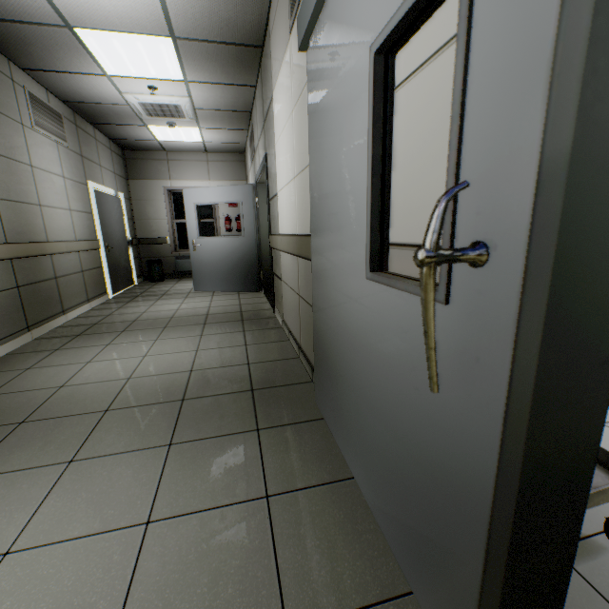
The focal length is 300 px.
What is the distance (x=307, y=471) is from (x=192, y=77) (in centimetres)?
505

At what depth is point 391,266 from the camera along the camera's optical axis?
1.11 meters

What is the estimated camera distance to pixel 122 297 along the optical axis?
6.12 meters

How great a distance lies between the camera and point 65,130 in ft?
16.0

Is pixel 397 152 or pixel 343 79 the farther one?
pixel 343 79

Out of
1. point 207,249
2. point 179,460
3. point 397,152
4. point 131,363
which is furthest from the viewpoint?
point 207,249

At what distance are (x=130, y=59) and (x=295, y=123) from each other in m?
2.94

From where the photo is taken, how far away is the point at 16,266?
3.53 m

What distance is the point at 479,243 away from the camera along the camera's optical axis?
60 cm

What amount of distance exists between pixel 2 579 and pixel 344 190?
1923 mm

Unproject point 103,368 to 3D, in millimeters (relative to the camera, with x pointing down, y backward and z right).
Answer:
(590, -2797, -1849)

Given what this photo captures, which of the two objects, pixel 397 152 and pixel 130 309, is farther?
pixel 130 309

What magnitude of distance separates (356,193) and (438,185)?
39 cm

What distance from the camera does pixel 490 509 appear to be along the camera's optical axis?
642mm

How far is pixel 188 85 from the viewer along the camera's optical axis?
4.45 m

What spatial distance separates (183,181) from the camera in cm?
812

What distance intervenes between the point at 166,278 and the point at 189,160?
3.22 meters

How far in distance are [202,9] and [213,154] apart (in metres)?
5.53

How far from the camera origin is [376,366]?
1.13 metres

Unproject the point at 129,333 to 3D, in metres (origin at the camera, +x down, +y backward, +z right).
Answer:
(0.36, -3.80, -2.18)

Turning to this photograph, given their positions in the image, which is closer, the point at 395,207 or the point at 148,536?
the point at 395,207

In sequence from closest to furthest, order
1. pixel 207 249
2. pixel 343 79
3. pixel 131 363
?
1. pixel 343 79
2. pixel 131 363
3. pixel 207 249

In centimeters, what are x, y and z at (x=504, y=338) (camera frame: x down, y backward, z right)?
(6, -57, 38)
